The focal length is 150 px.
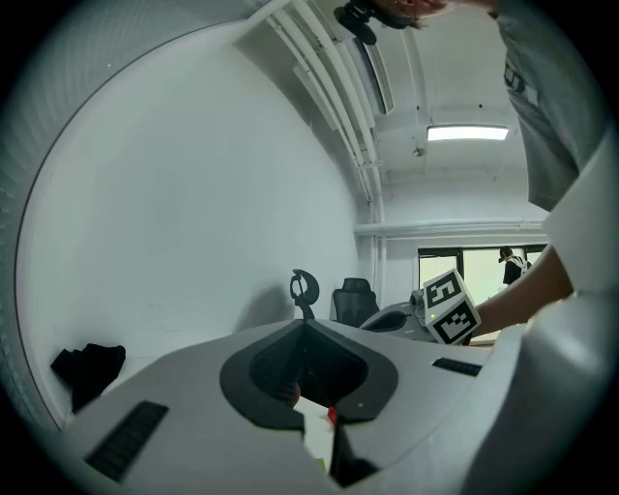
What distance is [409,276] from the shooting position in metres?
2.350

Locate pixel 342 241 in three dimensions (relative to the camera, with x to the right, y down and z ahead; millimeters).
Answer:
(518, -107, 2022)

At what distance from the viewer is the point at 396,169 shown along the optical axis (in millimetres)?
2613

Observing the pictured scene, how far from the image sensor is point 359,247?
2816 millimetres

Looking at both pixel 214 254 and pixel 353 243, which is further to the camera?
pixel 353 243

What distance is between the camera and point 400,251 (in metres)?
2.510

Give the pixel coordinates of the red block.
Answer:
(331,416)

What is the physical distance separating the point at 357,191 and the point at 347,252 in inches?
60.49

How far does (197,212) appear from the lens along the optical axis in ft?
1.647

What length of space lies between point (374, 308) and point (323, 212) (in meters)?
1.327

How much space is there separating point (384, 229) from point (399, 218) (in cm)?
47.5

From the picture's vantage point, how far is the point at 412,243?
2.451 m

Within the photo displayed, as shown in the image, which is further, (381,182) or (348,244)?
(381,182)

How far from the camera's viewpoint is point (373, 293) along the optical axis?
5.545ft

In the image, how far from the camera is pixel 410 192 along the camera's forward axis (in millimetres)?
2481

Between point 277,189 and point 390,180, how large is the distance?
289.1 centimetres

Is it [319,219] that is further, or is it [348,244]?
[348,244]

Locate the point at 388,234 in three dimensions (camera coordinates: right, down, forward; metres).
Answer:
(1.515, -0.265, 2.478)
